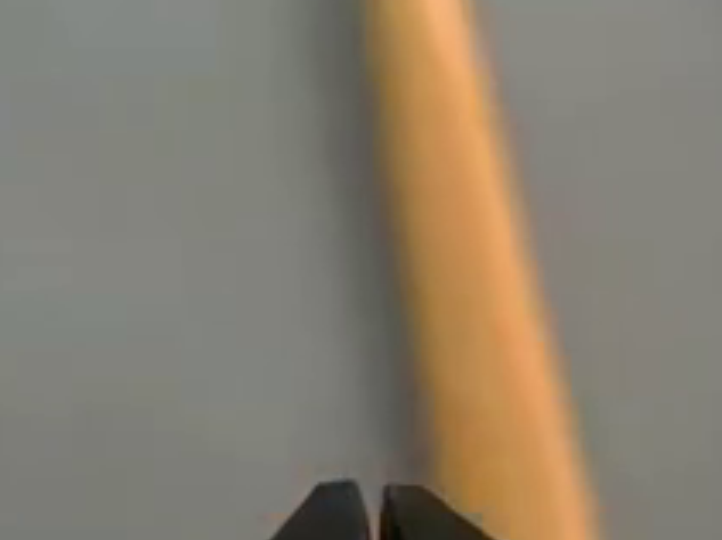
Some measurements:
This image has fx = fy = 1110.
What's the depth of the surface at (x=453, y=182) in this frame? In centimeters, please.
It's 14.4 cm away.
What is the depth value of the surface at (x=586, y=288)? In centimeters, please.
It's 15.7 cm away.
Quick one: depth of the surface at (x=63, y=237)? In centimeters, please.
The surface at (x=63, y=237) sits about 16.0 cm away.
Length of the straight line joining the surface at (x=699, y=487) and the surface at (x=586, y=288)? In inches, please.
The distance is about 1.2 in.
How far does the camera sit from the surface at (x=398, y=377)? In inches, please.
Close to 6.1 in.
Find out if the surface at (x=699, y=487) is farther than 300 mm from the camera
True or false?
False.
